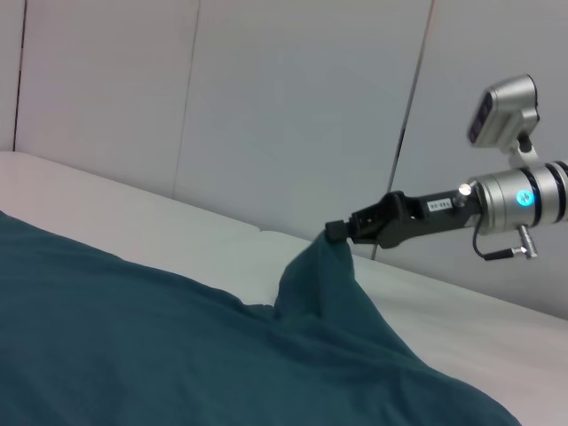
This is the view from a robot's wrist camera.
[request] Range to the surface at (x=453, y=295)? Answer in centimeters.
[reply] It's about 75.8 centimeters away.
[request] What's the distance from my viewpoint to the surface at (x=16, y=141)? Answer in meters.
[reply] Roughly 1.141 meters from the viewpoint.
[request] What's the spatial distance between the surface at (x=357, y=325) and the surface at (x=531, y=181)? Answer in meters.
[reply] About 0.217 meters, straight-line.
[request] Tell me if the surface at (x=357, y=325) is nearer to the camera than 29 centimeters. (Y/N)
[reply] N
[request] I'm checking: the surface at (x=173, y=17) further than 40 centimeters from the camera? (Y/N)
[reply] Y
